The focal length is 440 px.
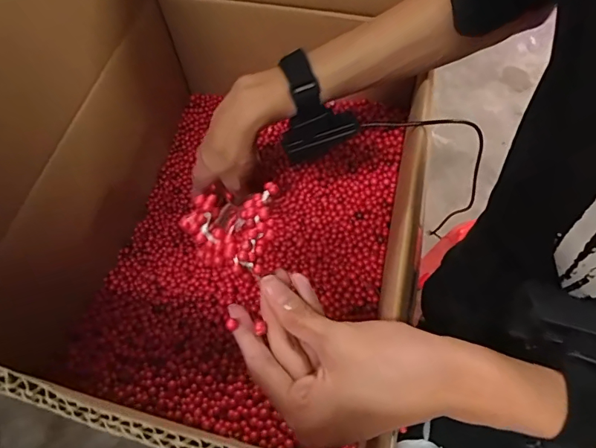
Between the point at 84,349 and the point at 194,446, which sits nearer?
the point at 194,446

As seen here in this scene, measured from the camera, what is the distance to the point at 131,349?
0.43m

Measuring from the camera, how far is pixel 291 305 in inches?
10.52

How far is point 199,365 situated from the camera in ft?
1.33

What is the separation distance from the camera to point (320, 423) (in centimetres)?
22.4

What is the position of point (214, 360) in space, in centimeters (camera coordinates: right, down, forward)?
(-7.8, 12.8, 41.0)

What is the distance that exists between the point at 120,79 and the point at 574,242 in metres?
0.45

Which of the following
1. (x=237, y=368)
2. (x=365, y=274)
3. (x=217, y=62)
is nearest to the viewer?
(x=237, y=368)

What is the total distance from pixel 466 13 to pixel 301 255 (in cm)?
27.3

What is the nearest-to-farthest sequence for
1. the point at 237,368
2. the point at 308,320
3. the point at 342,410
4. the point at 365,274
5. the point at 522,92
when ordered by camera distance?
the point at 342,410, the point at 308,320, the point at 237,368, the point at 365,274, the point at 522,92

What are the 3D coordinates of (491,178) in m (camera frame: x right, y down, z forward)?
(0.531, -0.125, 1.199)

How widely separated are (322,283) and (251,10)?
305 mm

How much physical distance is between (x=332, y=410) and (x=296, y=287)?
0.275ft

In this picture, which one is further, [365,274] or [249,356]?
[365,274]

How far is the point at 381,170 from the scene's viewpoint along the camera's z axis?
1.683 ft

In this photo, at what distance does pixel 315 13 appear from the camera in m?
0.46

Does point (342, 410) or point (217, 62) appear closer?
point (342, 410)

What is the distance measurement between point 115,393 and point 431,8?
1.404 feet

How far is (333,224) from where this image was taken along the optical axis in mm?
488

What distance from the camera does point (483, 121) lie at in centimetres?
135.1

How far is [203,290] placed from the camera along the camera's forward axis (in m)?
0.47

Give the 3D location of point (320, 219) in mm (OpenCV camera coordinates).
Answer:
(26, -5, 495)

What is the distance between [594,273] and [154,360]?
36.2cm
